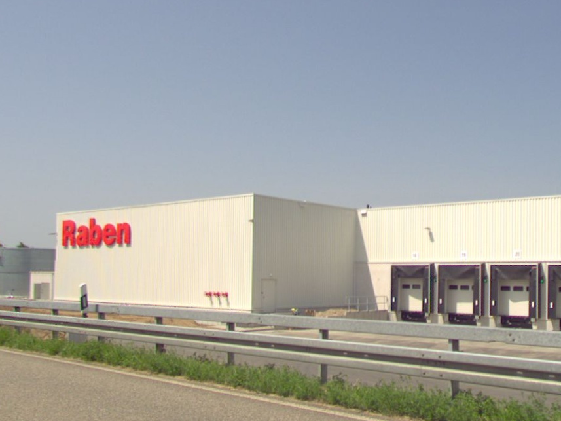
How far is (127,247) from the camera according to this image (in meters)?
52.6

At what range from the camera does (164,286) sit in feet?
161

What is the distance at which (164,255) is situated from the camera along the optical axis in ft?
162

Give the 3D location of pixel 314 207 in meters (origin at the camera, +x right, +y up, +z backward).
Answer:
(2.54, 0.20, -47.70)

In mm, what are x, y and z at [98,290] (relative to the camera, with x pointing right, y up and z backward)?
(-14610, -6375, -55103)

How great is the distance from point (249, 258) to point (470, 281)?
15237 millimetres

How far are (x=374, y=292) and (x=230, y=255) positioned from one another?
38.9ft

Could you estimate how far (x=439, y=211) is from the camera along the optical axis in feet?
150

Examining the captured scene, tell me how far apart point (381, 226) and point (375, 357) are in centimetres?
2334

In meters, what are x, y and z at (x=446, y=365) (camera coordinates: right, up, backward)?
(6.22, -5.65, -23.66)

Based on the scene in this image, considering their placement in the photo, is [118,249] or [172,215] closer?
[172,215]

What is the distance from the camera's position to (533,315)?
39.4 m

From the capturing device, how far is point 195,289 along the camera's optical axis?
46581 millimetres

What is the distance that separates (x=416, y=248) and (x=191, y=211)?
16.3 m

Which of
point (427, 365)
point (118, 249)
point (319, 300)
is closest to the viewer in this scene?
point (427, 365)

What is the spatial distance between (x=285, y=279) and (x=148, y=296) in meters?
11.6

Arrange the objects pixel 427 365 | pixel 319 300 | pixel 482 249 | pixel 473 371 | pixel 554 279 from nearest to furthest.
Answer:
pixel 473 371 < pixel 427 365 < pixel 554 279 < pixel 482 249 < pixel 319 300

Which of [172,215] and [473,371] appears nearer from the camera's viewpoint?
[473,371]

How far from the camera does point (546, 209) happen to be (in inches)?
1583

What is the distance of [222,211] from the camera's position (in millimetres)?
45313

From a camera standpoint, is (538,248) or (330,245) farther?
(330,245)

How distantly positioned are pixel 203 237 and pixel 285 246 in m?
5.84

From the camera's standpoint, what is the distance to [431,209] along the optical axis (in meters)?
46.3
